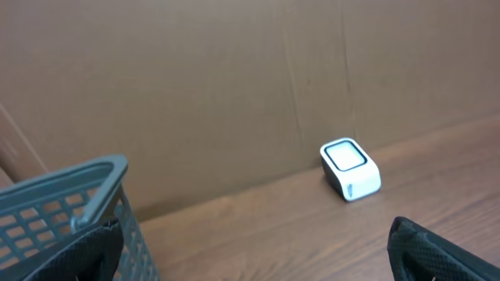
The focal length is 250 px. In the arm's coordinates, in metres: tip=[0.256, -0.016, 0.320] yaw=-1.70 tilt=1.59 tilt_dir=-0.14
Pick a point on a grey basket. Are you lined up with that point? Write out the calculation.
Grey basket: pixel (61, 201)
Spot straight below the gripper: below the picture
Gap right in the picture ≈ -0.322 m
Gap up in the picture ≈ 0.237 m
Picture right, in the arm's axes = (cos(yaw), sin(yaw)) = (cos(-1.70), sin(-1.70)) = (-0.129, -0.992)
Picture up, in the arm's axes = (-sin(yaw), cos(yaw)) = (0.992, -0.129)
Move = gap right · picture right + gap up · picture up = -0.322 · (-0.129, -0.992) + 0.237 · (0.992, -0.129) = (0.277, 0.289) m
Goal = tip + move = (0.256, -0.016) + (0.277, 0.289) = (0.533, 0.273) m
Distance to move = √(0.277² + 0.289²) = 0.400 m
Lined up (within 0.02 m)? 0.400 ≥ 0.02, so no
